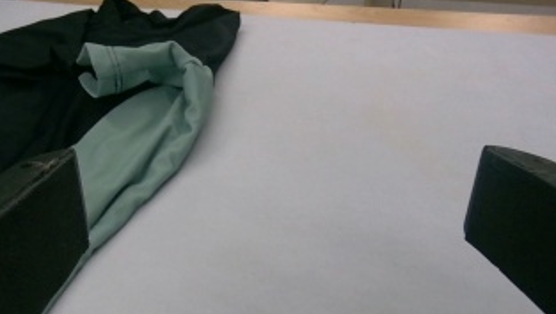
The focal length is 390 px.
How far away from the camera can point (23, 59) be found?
0.31 meters

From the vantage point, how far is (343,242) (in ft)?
0.62

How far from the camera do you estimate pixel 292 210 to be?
0.21 m

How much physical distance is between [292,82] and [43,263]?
0.26 meters

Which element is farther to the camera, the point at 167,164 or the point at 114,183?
the point at 167,164

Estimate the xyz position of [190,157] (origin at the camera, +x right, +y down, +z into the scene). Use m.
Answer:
(-0.057, 0.000, 0.248)

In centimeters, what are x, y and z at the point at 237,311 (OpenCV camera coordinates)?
(-1.8, 6.7, 16.4)

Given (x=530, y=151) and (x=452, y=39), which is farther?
(x=452, y=39)

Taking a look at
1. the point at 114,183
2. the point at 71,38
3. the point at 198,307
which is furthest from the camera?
the point at 71,38

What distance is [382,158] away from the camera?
23.5cm

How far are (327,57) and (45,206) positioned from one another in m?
0.30

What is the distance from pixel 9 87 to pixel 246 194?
224mm

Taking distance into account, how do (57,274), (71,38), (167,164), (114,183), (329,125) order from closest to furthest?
1. (57,274)
2. (114,183)
3. (167,164)
4. (329,125)
5. (71,38)

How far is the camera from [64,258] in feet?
0.25

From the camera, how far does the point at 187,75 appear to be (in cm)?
25.1

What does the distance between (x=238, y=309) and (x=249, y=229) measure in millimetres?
44

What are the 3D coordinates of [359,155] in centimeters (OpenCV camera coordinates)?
(4.9, -0.1, 23.9)

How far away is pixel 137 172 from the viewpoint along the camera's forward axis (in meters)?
0.22

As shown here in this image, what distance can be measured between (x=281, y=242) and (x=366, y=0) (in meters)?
1.51

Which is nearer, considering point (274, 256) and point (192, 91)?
point (274, 256)

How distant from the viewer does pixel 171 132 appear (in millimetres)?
239

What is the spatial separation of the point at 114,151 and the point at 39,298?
166mm

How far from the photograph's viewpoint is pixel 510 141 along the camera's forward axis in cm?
24.1
